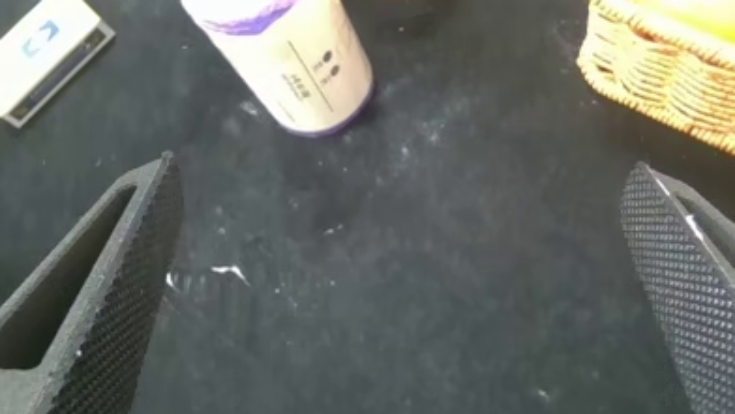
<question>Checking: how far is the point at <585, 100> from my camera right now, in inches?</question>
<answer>12.5 inches.</answer>
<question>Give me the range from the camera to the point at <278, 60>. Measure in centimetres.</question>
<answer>28.4 centimetres.</answer>
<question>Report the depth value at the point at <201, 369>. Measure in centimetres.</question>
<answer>32.0 centimetres.</answer>
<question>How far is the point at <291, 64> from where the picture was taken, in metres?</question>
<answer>0.288 metres.</answer>
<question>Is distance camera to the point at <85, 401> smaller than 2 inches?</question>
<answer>No.</answer>
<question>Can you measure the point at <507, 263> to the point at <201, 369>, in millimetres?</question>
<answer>168 millimetres.</answer>
